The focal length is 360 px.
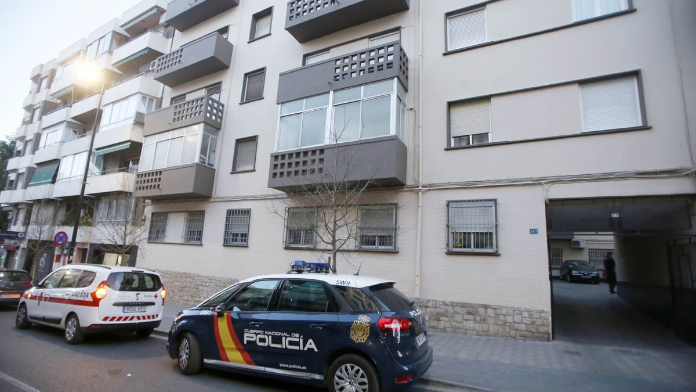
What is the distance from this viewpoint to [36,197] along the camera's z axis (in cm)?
2348

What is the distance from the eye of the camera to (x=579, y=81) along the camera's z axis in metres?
8.82

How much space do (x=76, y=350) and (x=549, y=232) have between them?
10926 millimetres

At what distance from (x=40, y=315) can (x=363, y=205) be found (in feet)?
27.3

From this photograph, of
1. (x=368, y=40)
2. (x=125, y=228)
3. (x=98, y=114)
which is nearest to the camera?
(x=368, y=40)

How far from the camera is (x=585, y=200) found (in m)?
8.48

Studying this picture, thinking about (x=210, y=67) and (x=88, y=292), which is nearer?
(x=88, y=292)

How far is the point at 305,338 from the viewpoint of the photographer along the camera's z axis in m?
4.71

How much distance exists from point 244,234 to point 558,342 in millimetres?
10156

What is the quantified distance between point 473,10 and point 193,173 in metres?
11.3

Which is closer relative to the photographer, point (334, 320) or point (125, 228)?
point (334, 320)

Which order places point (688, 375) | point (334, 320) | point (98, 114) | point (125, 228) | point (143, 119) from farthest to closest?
point (98, 114) > point (143, 119) > point (125, 228) > point (688, 375) > point (334, 320)

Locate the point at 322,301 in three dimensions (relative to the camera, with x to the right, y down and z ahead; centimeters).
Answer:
(-35, 144, 489)

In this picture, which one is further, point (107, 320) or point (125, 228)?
point (125, 228)

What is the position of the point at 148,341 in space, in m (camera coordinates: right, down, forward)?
(-4.43, 3.22, 7.99)

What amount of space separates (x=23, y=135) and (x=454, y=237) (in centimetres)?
3702

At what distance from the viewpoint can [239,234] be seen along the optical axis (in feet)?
43.9

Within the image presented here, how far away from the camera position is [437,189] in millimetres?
9883

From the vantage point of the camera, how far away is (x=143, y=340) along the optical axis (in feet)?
26.4

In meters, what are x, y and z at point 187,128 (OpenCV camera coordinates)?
(-6.77, -2.85, 15.12)

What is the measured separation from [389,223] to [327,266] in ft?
13.4

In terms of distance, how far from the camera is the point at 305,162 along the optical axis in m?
11.3

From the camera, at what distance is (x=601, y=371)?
239 inches
